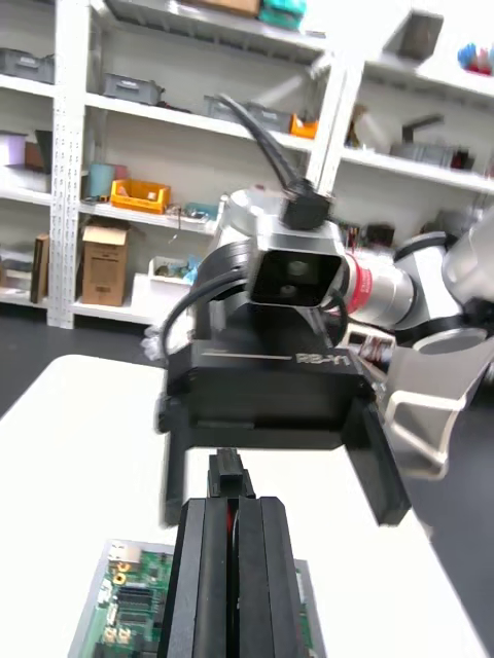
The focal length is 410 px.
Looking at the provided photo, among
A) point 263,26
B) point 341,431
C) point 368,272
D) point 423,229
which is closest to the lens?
point 341,431

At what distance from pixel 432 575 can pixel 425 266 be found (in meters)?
0.435

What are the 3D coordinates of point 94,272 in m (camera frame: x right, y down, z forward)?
(-0.925, -0.338, 2.497)

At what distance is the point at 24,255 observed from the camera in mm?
2586

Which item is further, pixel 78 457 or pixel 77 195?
pixel 77 195

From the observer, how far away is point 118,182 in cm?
235.4

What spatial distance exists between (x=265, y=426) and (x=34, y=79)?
2544 mm

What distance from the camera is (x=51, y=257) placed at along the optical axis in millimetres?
2369

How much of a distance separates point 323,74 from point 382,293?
2.486 m

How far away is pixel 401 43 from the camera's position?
204.2cm

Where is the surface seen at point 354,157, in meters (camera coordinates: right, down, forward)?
(0.645, -0.988, 2.334)

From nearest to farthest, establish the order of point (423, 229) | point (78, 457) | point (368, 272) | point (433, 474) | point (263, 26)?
point (368, 272) < point (78, 457) < point (433, 474) < point (263, 26) < point (423, 229)

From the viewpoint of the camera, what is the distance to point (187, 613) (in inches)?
2.95

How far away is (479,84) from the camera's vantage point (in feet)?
7.213

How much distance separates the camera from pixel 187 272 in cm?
257.3

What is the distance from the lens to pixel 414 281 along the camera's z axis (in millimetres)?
421

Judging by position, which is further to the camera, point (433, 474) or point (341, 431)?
point (433, 474)

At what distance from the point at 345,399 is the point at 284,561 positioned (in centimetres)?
14.7

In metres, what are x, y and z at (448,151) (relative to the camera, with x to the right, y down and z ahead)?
(1.220, -1.051, 2.384)

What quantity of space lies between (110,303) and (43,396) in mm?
1909

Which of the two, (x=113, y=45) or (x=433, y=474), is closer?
(x=433, y=474)

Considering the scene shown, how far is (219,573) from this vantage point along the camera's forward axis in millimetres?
83

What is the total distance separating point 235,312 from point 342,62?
7.942 ft
